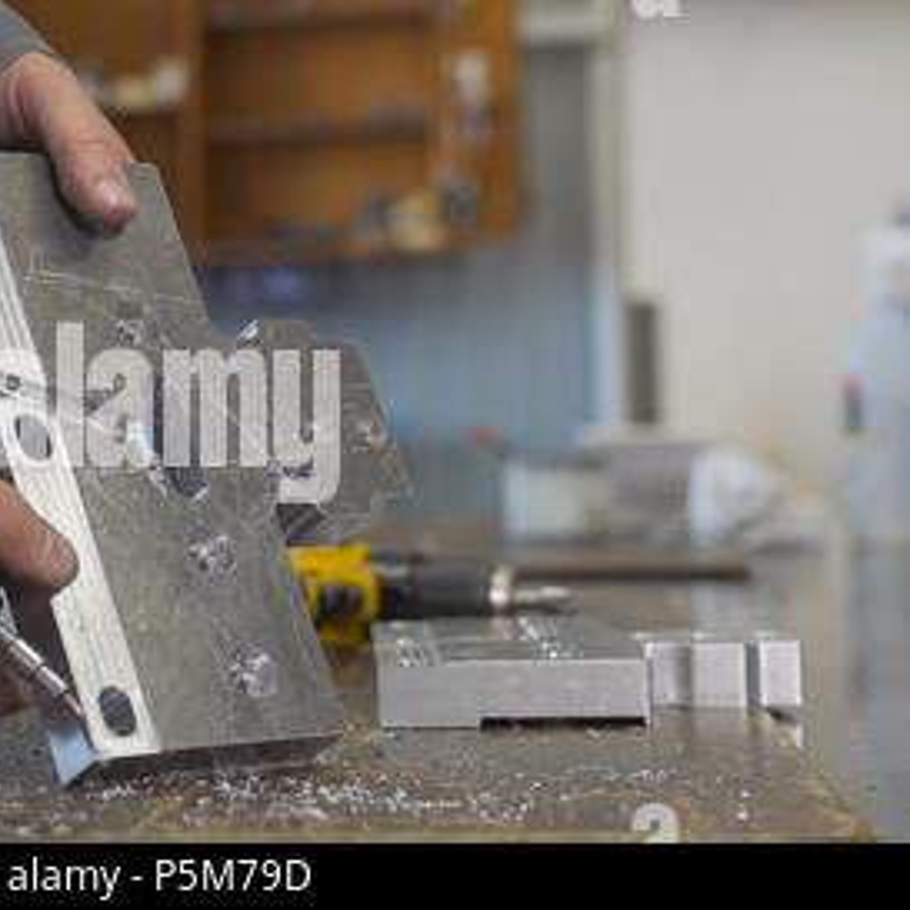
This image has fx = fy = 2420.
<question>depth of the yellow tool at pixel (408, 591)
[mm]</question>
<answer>Roughly 1310mm</answer>
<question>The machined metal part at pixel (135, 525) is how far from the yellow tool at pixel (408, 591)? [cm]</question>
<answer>Roughly 43.4cm</answer>
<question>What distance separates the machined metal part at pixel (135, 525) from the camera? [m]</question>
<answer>Roughly 0.903m</answer>
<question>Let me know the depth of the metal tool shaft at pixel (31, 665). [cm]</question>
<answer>Roughly 87.0cm</answer>
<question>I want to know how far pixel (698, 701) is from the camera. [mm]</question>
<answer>Roughly 1049mm</answer>
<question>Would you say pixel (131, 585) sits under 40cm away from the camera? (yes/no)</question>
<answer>No</answer>
